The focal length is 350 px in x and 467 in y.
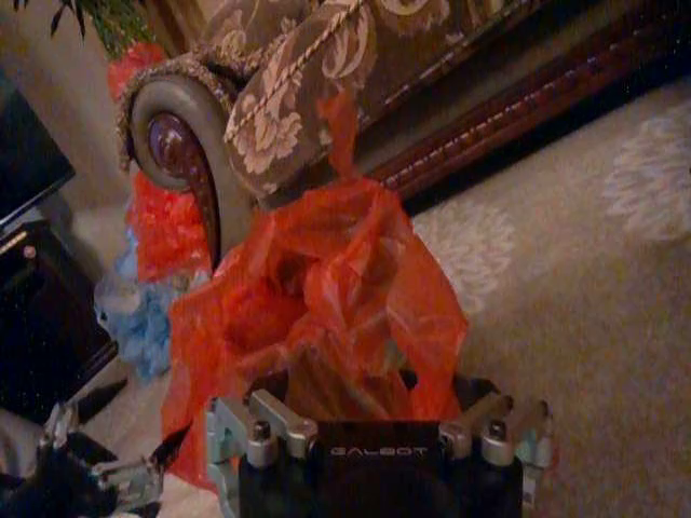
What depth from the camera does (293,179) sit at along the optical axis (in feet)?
2.968

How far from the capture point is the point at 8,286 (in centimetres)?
172.1

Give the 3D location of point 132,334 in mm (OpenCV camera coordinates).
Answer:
(-808, 193, 1293)

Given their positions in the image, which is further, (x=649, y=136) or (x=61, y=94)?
(x=61, y=94)

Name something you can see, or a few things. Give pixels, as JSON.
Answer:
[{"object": "garbage bag", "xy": [324, 281]}]

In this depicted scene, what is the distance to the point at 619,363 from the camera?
0.436 m

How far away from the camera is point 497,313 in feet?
1.975

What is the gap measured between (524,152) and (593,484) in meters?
0.702

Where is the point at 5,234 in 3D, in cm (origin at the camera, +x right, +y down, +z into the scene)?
(-174.7, -11.5, 176.7)

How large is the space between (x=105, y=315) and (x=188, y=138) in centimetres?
69.0

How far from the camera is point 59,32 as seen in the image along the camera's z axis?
2.026 metres

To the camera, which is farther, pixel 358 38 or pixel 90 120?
pixel 90 120

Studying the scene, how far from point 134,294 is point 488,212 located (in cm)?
120.9

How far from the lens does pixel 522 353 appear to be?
0.523 meters

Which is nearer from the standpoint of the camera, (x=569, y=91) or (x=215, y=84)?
(x=569, y=91)

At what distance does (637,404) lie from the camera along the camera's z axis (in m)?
0.395

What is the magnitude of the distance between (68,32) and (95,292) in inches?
55.00

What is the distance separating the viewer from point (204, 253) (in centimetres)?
119.9
